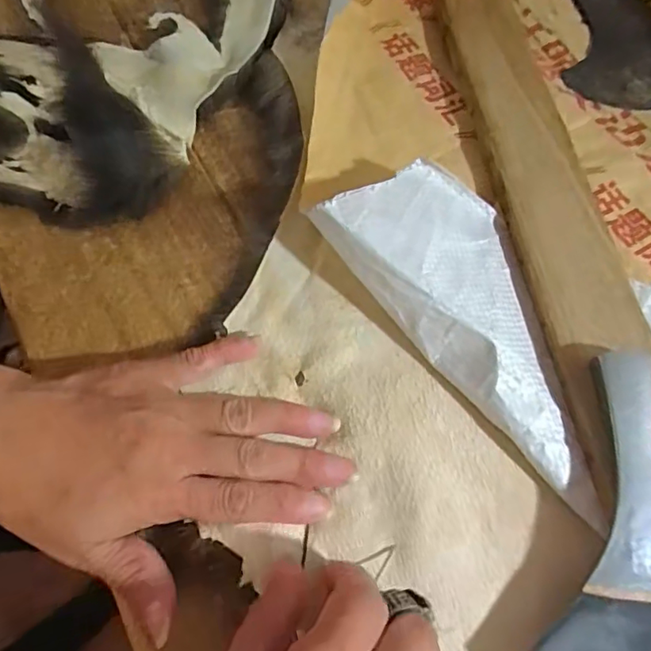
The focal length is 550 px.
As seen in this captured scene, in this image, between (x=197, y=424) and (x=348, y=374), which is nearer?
(x=197, y=424)

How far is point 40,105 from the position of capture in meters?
0.302

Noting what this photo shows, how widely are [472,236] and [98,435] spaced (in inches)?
7.94

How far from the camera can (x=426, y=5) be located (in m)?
0.364

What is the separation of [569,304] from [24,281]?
11.10 inches

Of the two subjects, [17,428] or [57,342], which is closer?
[17,428]

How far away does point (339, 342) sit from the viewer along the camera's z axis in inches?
10.81

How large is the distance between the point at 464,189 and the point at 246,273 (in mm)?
125

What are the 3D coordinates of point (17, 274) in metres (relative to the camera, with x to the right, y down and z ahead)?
(-0.168, -0.028, 0.288)

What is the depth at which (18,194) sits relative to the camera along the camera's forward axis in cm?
29.4

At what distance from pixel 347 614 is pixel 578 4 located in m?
0.417

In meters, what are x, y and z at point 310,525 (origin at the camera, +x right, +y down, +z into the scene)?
(-0.007, 0.088, 0.245)

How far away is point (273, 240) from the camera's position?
0.962 ft

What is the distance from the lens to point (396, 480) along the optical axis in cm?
25.0

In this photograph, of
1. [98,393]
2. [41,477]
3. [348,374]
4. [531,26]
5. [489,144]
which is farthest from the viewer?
[531,26]

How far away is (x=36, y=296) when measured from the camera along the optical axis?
28.2cm

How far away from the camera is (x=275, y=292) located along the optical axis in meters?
0.285

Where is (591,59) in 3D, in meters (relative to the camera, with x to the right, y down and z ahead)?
(0.177, -0.178, 0.366)

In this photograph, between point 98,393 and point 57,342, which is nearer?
point 98,393

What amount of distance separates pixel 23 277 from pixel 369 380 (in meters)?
0.193

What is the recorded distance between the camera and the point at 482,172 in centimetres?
30.9

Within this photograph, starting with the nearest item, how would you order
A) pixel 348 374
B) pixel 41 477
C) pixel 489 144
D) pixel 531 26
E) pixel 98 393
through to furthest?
pixel 41 477
pixel 98 393
pixel 348 374
pixel 489 144
pixel 531 26

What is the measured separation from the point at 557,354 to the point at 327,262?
12.2 centimetres
